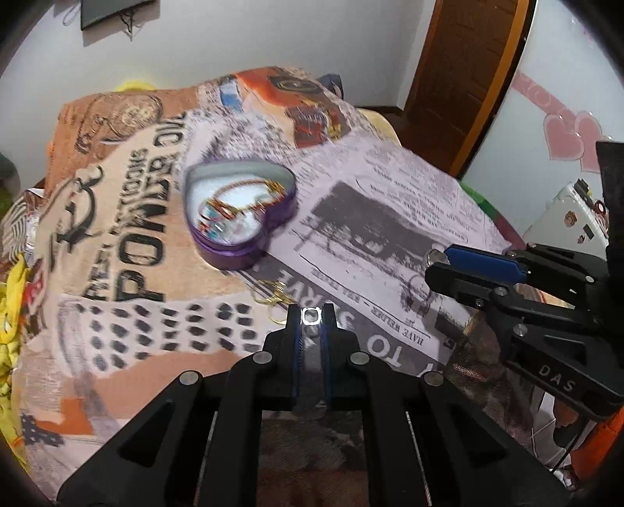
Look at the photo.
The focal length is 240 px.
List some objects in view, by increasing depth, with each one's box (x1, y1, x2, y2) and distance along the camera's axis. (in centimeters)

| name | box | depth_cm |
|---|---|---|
| gold chain jewelry | [251, 280, 296, 325] | 16.8 |
| gold chain jewelry | [198, 179, 286, 222] | 17.2 |
| purple heart-shaped box | [183, 160, 297, 270] | 20.1 |
| yellow cloth | [357, 108, 401, 146] | 47.0 |

